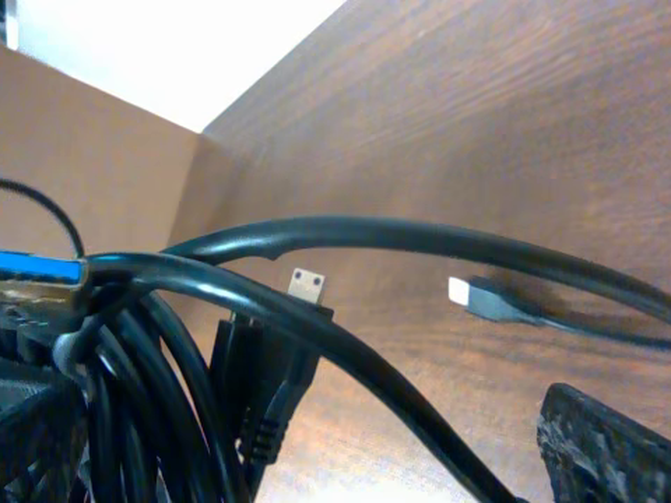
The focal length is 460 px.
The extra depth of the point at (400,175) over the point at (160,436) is 24.1 centimetres.
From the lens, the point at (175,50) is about 72.6 centimetres away.
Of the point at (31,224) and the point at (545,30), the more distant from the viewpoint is the point at (31,224).
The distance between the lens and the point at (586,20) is 26.9 centimetres.
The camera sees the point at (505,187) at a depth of 27.8 centimetres.
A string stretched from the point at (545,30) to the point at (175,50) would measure 61.7 centimetres.
